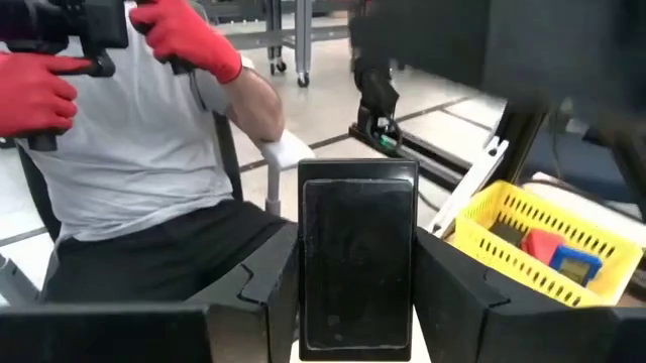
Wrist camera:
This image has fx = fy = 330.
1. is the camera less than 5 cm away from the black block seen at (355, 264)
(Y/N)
N
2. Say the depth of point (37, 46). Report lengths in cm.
About 39.7 cm from the camera.
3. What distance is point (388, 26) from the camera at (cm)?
8.4 cm from the camera.
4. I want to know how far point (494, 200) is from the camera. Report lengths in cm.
41.5 cm, roughly.
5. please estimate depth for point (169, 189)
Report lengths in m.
About 0.687 m.
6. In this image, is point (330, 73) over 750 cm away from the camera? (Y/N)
N
